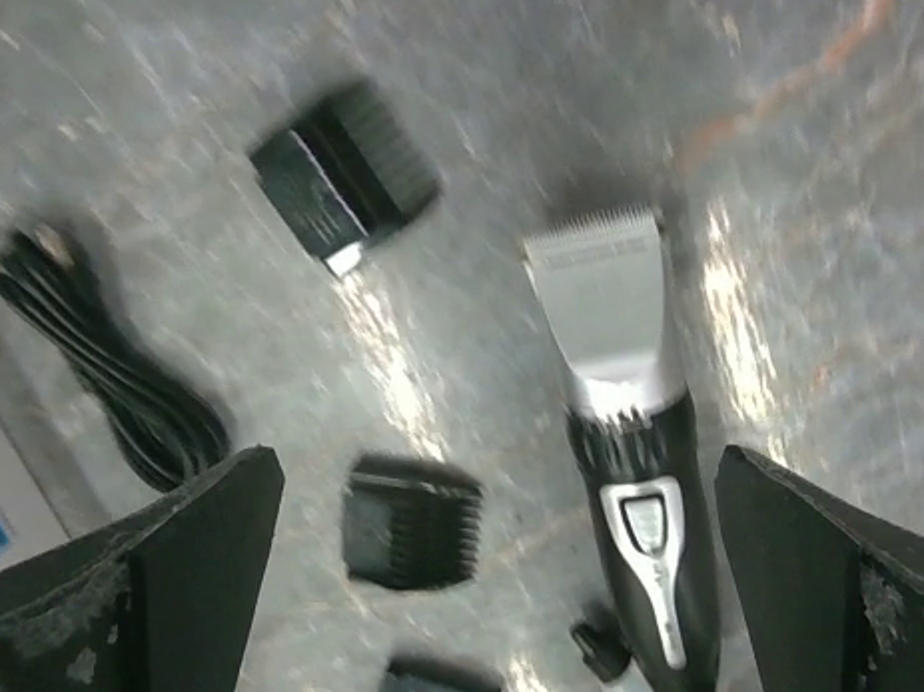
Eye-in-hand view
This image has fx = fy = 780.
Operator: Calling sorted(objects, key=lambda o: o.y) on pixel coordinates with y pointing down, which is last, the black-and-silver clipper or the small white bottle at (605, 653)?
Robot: The small white bottle
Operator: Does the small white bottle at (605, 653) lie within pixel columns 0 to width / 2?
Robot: No
